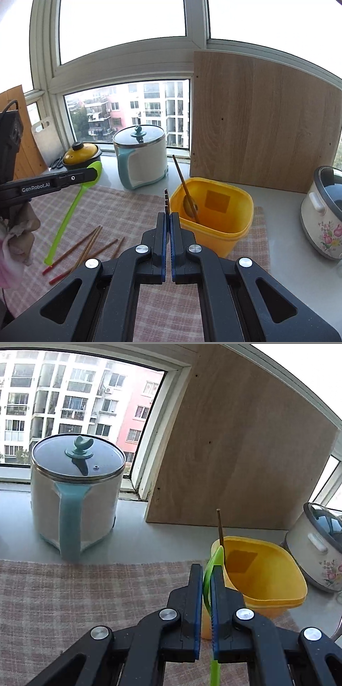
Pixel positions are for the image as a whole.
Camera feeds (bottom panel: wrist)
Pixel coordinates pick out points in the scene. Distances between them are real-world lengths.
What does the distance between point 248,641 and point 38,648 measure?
287 mm

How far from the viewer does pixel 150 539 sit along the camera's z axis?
0.46 m

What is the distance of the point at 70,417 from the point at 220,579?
48.9 centimetres

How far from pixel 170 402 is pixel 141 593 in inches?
14.68

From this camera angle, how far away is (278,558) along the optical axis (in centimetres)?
32.1

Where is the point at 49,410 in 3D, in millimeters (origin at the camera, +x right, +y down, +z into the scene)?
(-286, -231, 399)

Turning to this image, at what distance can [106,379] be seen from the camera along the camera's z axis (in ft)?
1.30

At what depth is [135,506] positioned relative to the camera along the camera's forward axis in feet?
1.73

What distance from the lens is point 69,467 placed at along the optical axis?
11.53 inches

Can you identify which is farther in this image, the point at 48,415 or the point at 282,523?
the point at 282,523

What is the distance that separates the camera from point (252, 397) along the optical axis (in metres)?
0.40

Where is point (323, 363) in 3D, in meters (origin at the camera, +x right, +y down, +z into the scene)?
(0.486, -0.522, 0.464)

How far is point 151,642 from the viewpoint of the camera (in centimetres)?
6.3

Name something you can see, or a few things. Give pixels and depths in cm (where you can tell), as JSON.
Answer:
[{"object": "green spoon", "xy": [214, 682], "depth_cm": 9.5}, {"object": "pink checked cloth", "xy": [26, 611]}]

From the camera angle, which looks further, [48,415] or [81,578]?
[48,415]

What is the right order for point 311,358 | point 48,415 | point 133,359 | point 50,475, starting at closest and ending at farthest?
point 50,475, point 133,359, point 48,415, point 311,358

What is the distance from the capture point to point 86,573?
33.8 centimetres

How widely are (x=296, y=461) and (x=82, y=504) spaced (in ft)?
1.83
